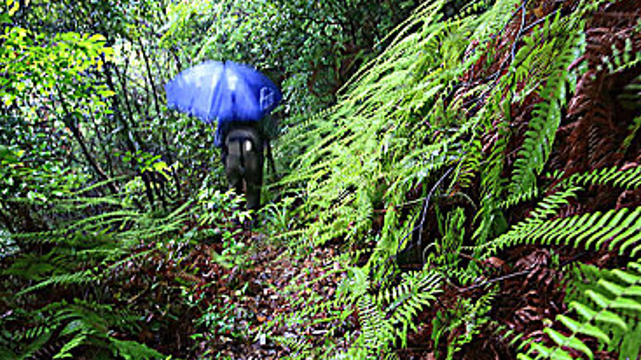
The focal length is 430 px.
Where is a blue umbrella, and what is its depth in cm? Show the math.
Position in the image: (222, 91)
Edge pixels: (166, 90), (280, 95)
Apparent size = √((280 − 166)² + (95 − 90)²) = 114 px
Physical size ≈ 112.4 cm
Distance from the camera = focal length × physical size ÷ apparent size = 430 × 112.4 ÷ 114 = 424.0 cm
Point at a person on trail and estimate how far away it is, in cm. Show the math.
Position in the image: (245, 158)
Edge pixels: (238, 121), (254, 210)
Apparent size = √((254 − 238)² + (210 − 121)²) = 90 px
Physical size ≈ 91.0 cm
Distance from the camera = focal length × physical size ÷ apparent size = 430 × 91.0 ÷ 90 = 434.8 cm
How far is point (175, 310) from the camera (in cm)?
253.0
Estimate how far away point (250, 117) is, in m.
4.24
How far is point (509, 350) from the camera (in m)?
1.47
